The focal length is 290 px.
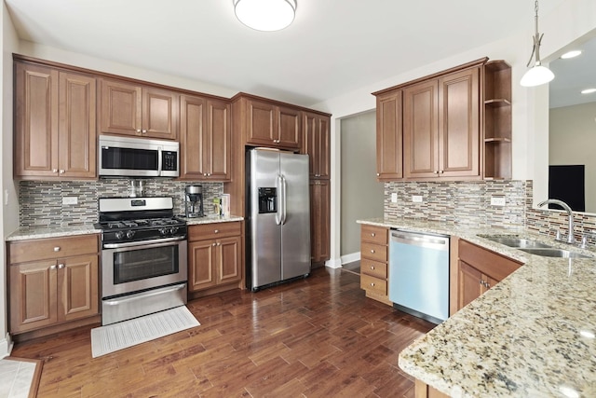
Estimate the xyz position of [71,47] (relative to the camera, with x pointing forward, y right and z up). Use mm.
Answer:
(2850, -2266, 1517)

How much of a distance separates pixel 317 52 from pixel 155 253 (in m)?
2.66

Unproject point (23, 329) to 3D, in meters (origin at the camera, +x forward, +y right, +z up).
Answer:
(2.31, -2.22, -1.06)

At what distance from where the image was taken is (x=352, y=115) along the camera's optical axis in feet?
13.9

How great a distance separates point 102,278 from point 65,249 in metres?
0.40

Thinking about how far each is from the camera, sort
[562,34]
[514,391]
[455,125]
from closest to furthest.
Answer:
[514,391], [562,34], [455,125]

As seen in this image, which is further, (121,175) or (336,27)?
(121,175)

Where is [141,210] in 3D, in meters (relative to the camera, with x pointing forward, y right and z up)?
(3.27, -1.80, -0.13)

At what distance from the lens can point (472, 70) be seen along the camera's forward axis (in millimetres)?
2594

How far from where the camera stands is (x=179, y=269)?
10.2 ft

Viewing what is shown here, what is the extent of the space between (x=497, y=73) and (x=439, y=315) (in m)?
2.38

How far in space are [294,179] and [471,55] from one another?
2363mm

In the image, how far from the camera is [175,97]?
10.8ft

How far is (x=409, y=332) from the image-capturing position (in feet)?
8.36

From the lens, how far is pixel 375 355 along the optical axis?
219 centimetres

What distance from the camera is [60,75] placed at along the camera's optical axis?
264cm

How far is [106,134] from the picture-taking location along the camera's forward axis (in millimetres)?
2904

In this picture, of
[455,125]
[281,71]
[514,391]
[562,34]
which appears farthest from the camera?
[281,71]

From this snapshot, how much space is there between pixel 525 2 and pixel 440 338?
2.72 m

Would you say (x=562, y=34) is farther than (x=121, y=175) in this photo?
No

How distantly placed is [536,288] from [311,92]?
3737 millimetres

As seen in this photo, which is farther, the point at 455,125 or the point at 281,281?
the point at 281,281

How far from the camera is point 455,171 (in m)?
2.74
